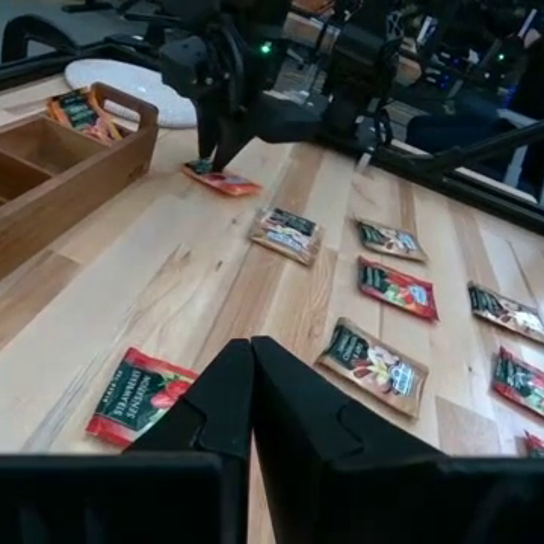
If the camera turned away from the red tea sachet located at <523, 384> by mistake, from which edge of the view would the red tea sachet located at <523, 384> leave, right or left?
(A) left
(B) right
(B) right
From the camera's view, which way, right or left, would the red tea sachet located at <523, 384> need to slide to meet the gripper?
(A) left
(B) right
(A) left
